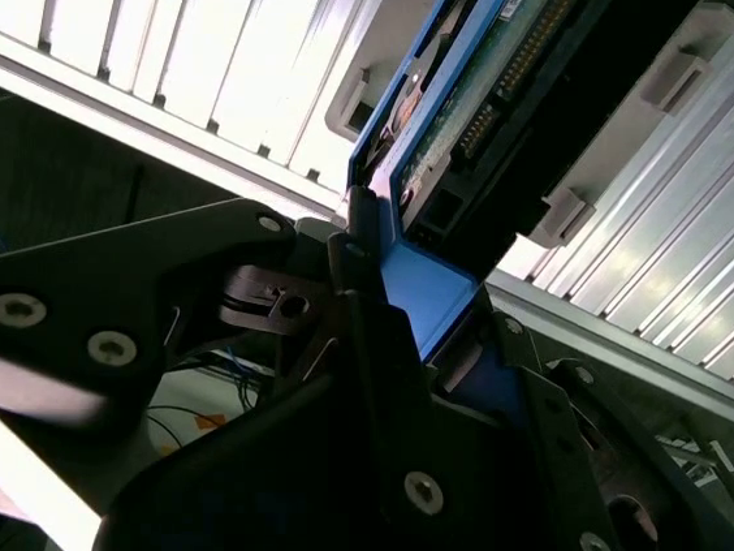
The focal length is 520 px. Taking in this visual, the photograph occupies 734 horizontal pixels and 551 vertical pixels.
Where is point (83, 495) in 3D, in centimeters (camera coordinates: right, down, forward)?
(-3.5, 2.7, 6.2)

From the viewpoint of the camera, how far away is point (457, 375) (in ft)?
0.414

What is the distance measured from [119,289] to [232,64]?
31.7 centimetres

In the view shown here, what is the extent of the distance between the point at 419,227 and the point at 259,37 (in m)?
0.276

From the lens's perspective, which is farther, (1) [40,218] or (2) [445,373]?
(1) [40,218]

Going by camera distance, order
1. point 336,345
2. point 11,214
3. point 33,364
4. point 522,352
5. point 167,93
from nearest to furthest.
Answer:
point 33,364, point 336,345, point 522,352, point 167,93, point 11,214

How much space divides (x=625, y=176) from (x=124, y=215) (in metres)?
1.232

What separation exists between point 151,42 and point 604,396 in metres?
0.356

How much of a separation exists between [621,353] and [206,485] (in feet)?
1.590

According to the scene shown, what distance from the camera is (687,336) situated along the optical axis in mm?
458

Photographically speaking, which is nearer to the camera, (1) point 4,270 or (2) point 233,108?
(1) point 4,270

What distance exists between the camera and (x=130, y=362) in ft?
0.223

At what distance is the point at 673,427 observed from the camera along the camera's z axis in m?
1.632

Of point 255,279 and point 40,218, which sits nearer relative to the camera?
point 255,279

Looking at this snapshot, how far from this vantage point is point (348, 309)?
0.306ft

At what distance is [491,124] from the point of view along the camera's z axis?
11.4 cm

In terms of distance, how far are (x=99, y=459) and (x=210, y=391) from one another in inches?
56.32

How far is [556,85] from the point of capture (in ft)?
0.344

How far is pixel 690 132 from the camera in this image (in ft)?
1.210

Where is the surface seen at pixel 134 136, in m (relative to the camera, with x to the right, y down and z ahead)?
(-0.170, -0.102, 0.375)

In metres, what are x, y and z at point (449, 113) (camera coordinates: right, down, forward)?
(0.022, -0.043, 0.138)

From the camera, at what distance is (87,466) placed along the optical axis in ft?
0.213

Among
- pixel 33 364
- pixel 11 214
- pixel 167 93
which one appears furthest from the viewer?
pixel 11 214
